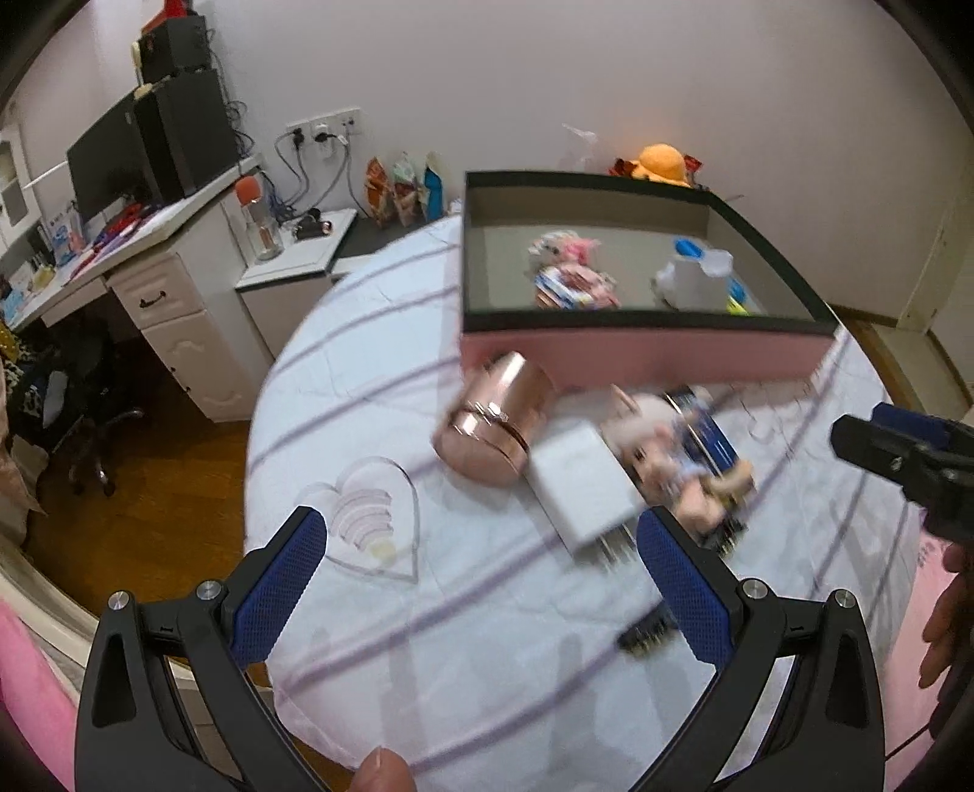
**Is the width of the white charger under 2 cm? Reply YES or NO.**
NO

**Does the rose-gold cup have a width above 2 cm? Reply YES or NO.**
YES

